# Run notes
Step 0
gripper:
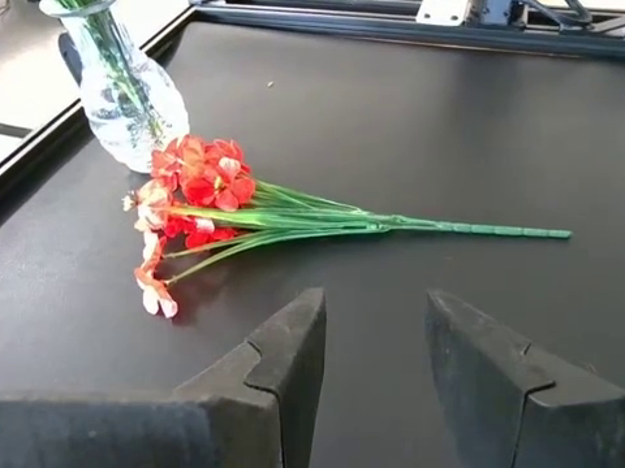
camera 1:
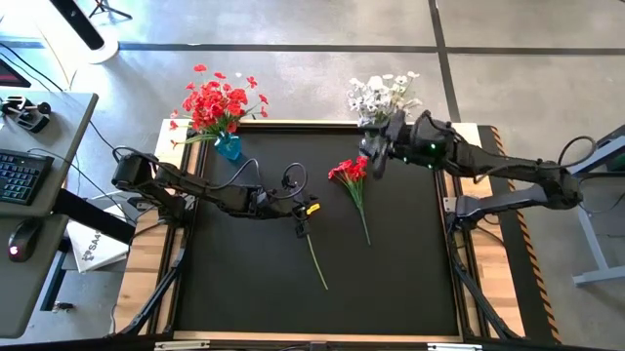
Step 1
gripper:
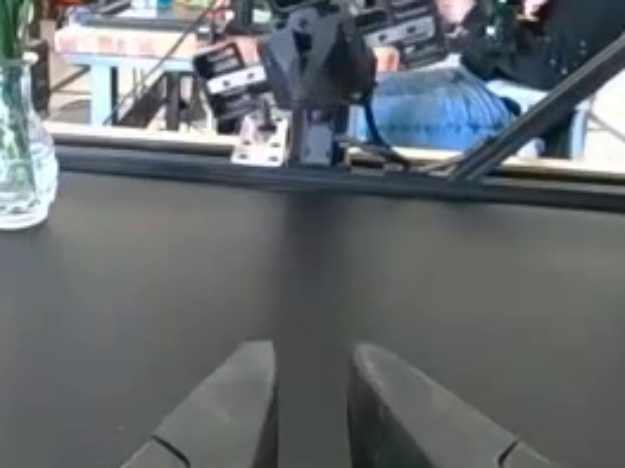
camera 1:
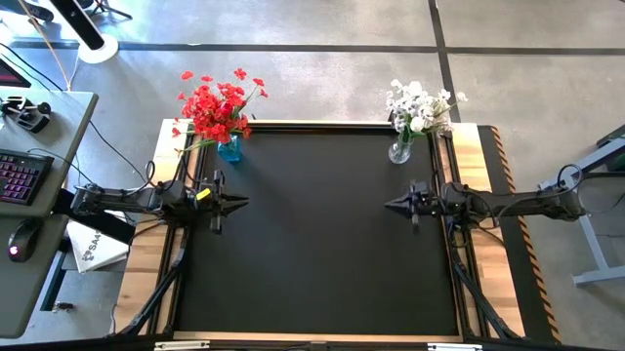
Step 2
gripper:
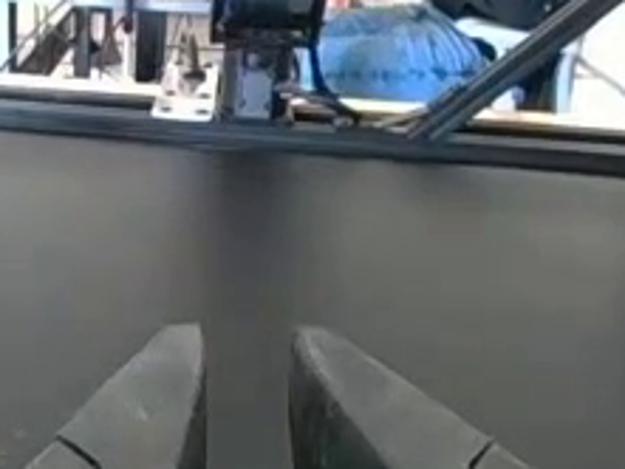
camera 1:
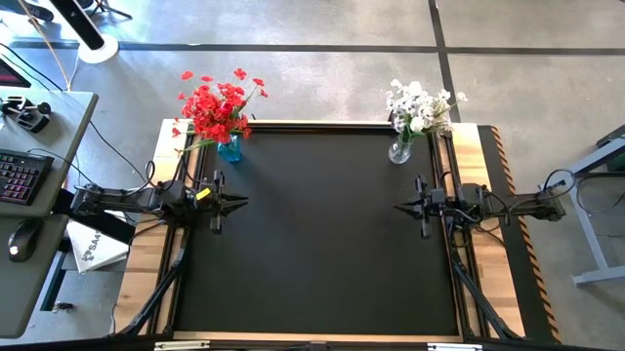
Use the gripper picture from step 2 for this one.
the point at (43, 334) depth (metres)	0.440
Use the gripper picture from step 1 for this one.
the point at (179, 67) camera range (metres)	1.796
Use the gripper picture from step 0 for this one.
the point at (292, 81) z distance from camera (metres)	0.438
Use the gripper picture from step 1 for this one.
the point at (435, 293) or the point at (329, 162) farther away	point at (329, 162)
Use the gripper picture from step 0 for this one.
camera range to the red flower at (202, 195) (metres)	0.286
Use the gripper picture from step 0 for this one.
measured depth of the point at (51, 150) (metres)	0.403
